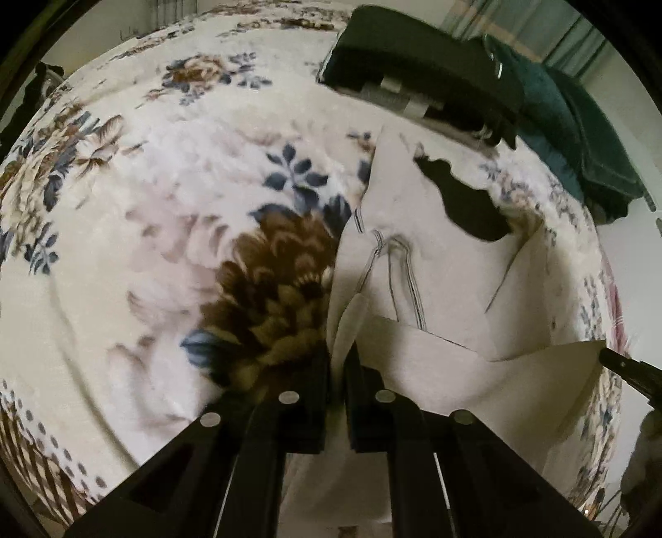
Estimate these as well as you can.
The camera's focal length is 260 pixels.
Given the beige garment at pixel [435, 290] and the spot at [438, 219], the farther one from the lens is the spot at [438, 219].
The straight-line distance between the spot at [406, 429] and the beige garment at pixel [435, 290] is 14.9 cm.
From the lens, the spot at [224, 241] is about 17.2 cm away.
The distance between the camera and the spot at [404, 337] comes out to 16.6 cm.
